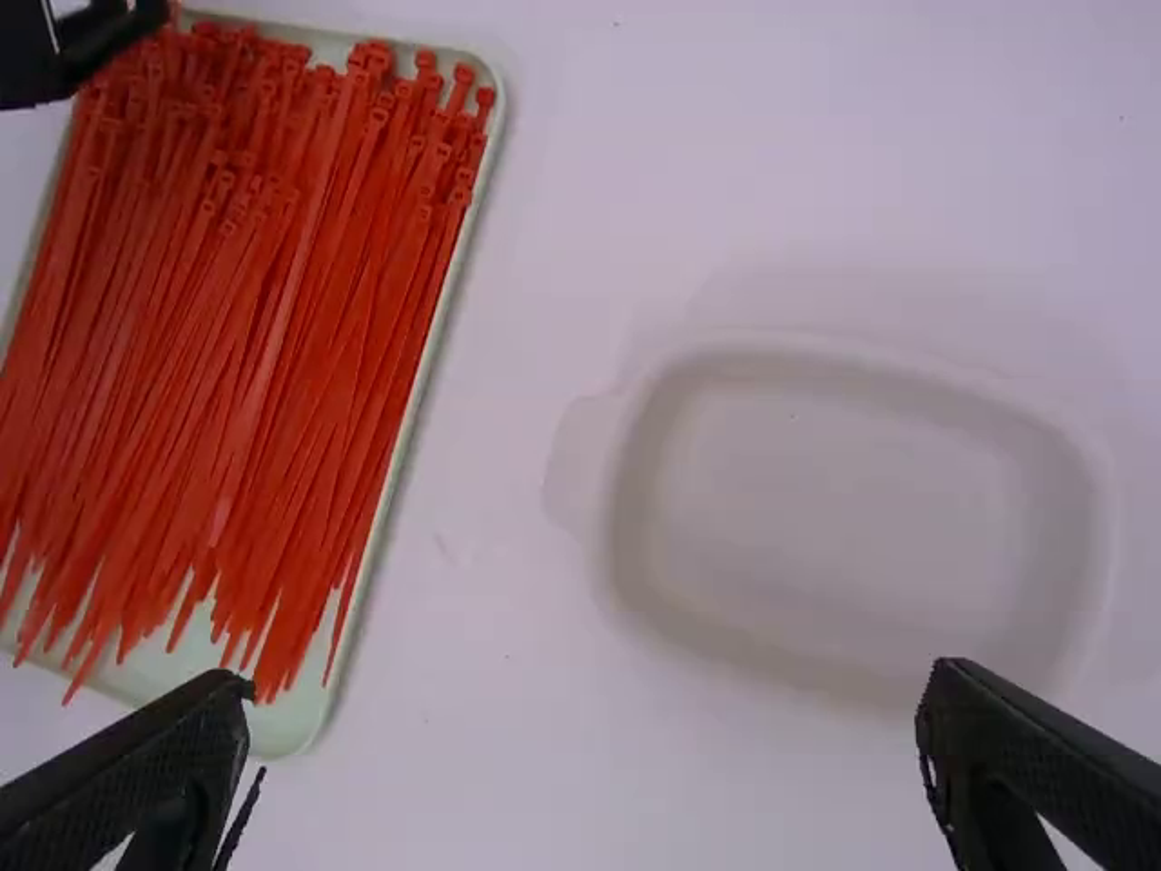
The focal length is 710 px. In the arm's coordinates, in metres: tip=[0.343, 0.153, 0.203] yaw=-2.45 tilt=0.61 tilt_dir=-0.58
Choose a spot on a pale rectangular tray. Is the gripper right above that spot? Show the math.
Pale rectangular tray: at (283, 726)
Going straight down, the gripper lands at: (695, 583)
Error right in the picture ≈ -0.209 m
Error up in the picture ≈ -0.074 m
Picture right, in the arm's axes = (cos(yaw), sin(yaw)) = (cos(-2.45), sin(-2.45)) = (-0.770, -0.638)
Picture up, in the arm's axes = (-sin(yaw), cos(yaw)) = (0.638, -0.770)
Move = error right × picture right + error up × picture up = -0.209 × (-0.770, -0.638) + (-0.074) × (0.638, -0.770) = (0.114, 0.190) m
Target = tip + move = (0.343, 0.153) + (0.114, 0.190) = (0.457, 0.343) m
Length of the move = √(0.114² + 0.190²) = 0.222 m
Lined up (within 0.02 m)? 0.222 ≥ 0.02, so no
